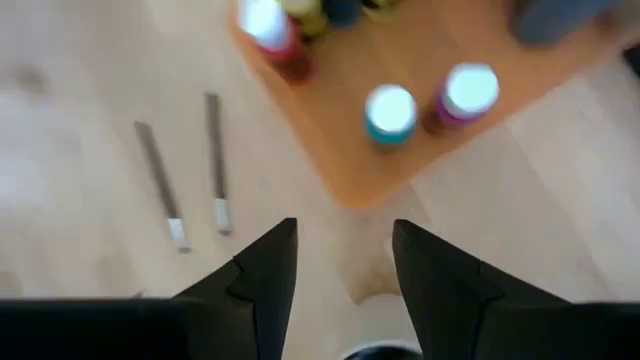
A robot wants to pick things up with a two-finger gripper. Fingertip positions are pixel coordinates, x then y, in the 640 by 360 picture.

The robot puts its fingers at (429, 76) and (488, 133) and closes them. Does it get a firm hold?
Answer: Yes

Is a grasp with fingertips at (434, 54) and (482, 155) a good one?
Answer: Yes

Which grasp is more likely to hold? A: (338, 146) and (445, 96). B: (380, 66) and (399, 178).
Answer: B

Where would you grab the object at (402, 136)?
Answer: [[353, 115], [428, 129]]

